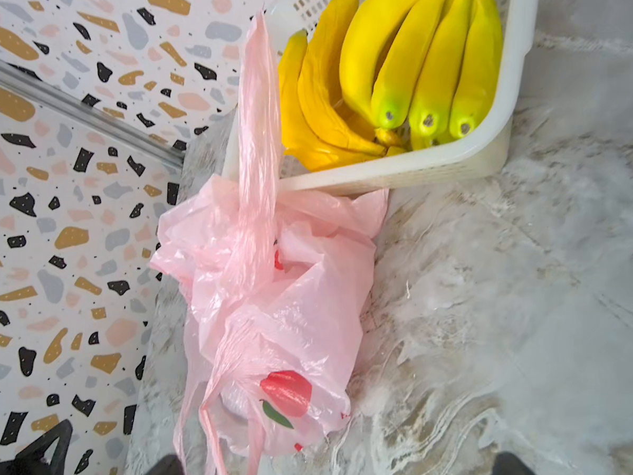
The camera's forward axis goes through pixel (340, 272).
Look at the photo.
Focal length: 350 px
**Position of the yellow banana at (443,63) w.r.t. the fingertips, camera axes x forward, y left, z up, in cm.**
(17.2, -7.8, 19.6)

